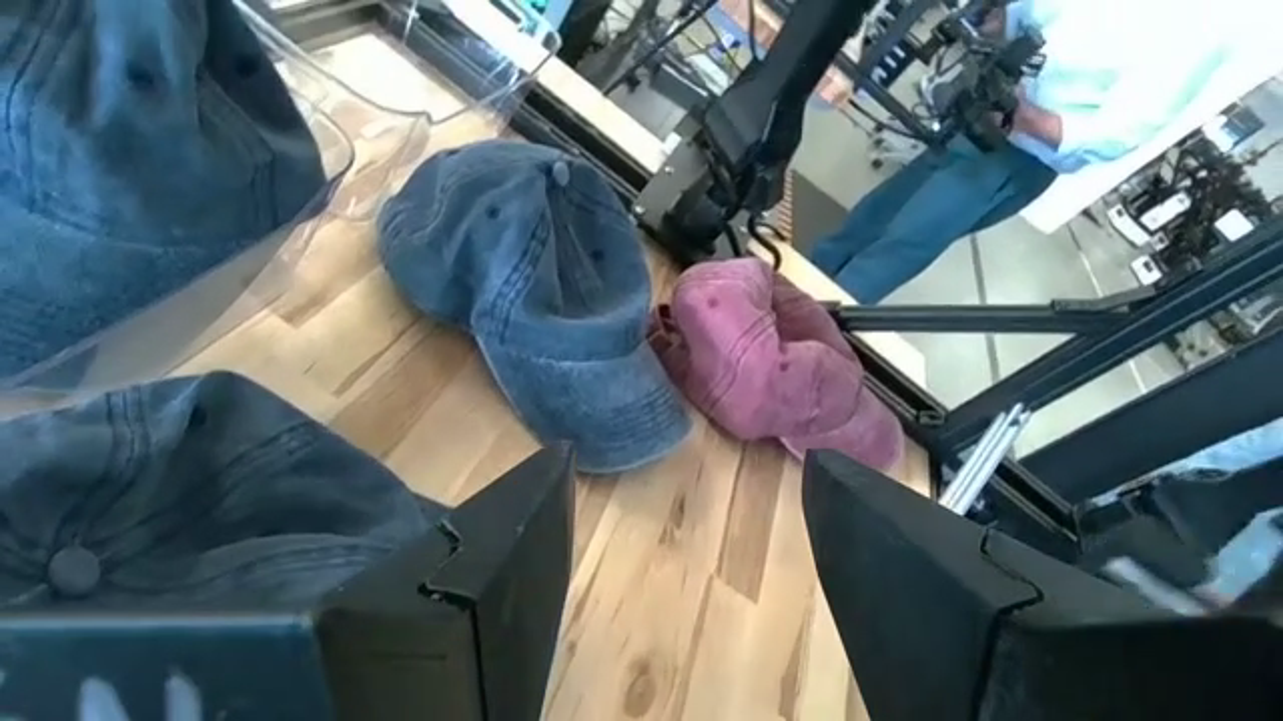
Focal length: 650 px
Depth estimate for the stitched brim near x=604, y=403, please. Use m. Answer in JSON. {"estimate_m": 0.448}
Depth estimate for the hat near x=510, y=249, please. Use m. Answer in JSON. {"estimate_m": 0.408}
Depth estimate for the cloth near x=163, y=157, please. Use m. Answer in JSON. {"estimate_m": 0.276}
